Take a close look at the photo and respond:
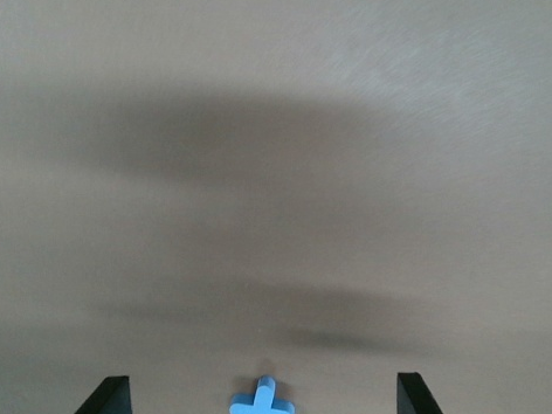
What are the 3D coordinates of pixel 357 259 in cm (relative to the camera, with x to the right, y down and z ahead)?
(3.5, 2.3, 19.4)

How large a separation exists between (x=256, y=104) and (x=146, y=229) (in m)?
0.07

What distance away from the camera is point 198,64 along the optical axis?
0.18 meters

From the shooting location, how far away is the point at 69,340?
21.6 centimetres

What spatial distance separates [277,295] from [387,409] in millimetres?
77

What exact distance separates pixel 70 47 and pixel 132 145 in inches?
1.78

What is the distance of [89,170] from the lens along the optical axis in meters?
0.20

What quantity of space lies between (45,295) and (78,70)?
0.10 meters

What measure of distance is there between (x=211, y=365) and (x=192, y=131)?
0.11m

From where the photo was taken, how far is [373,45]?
17.5 cm

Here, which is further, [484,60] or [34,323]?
[34,323]

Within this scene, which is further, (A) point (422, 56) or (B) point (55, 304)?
(B) point (55, 304)

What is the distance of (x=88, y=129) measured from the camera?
0.19 metres

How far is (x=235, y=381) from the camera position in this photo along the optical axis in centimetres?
21.3

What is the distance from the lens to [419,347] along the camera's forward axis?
0.20 m

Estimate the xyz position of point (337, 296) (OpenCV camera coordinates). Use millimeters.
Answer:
(27, 40, 199)

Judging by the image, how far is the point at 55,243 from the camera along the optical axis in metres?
0.21

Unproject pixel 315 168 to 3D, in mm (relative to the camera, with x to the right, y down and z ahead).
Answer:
(16, -16, 187)

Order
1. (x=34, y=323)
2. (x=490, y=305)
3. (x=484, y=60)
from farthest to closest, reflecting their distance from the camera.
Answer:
1. (x=34, y=323)
2. (x=490, y=305)
3. (x=484, y=60)

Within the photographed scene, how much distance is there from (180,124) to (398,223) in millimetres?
99

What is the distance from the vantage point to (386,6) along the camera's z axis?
0.562 ft

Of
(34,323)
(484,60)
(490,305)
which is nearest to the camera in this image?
(484,60)

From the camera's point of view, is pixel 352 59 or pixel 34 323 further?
pixel 34 323
